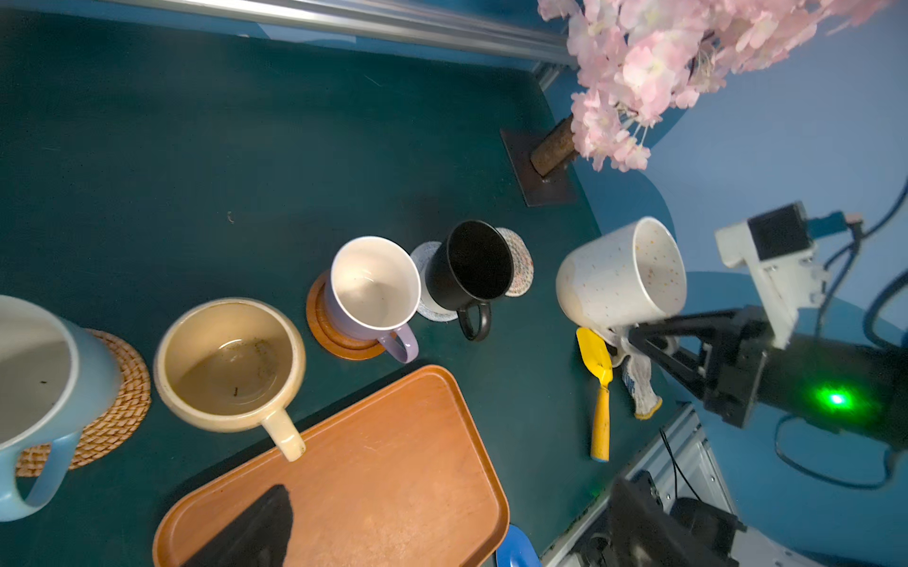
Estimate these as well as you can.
lateral delta fingertips to the brown wood coaster located at (325, 330) left by 13.5 cm
how far forward along the tool axis is the speckled cream cup located at (622, 274) relative to the finger tips 19.5 cm
The speckled cream cup located at (622, 274) sideways from the fingers: how far? right by 15.2 cm
Is the gripper going to be short of the brown wood coaster located at (325, 330) even after moving 40 cm in the direction it points? Reply YES or NO. NO
